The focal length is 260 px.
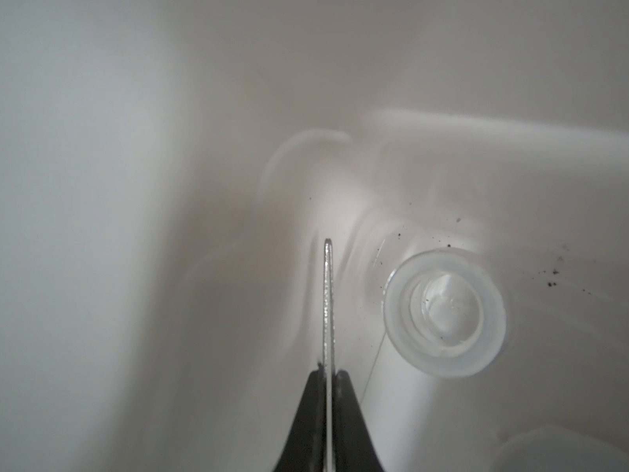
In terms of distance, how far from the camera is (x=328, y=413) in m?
0.078

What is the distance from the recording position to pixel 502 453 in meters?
0.126

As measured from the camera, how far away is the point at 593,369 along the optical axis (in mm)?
111

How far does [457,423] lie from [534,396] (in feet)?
0.132

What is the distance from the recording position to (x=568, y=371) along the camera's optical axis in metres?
0.116

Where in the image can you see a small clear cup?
(396, 311)

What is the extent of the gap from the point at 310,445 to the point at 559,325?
0.430 feet

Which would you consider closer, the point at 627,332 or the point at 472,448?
the point at 627,332

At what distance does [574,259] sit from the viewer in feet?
0.390

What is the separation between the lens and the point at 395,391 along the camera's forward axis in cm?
15.9

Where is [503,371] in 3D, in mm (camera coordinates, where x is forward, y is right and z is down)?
(130, 97, 65)

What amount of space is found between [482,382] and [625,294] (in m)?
0.074

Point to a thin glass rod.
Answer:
(327,294)

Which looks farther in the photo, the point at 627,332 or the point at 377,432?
the point at 377,432

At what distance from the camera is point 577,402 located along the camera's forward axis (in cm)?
11.3

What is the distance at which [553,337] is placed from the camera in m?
0.120

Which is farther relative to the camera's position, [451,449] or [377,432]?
[377,432]

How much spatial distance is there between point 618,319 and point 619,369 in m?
0.020

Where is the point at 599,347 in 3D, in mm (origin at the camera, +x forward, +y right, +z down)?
(111, 128, 47)
